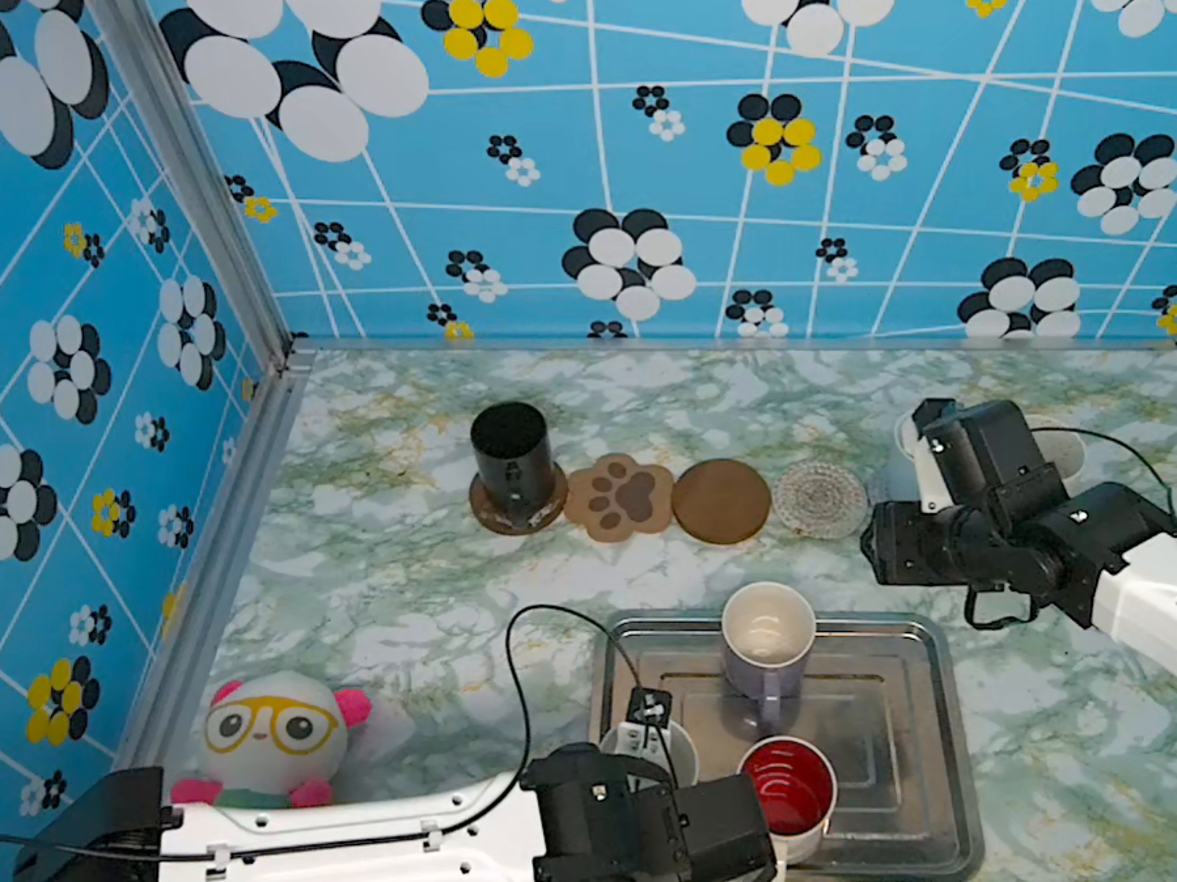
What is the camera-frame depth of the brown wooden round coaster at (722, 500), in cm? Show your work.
Actual size ≈ 10.9 cm
Edge pixels: (673, 500), (770, 500)
Apparent size = 770 − 673 = 97 px
Focal length ≈ 960 px
Depth = focal length × actual size / apparent size = 960 × 10.9 / 97 = 107.9 cm
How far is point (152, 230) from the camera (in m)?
0.997
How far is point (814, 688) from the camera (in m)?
0.954
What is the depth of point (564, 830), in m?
0.509
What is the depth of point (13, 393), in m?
0.795
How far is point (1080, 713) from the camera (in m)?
0.924
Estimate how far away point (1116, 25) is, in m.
0.946
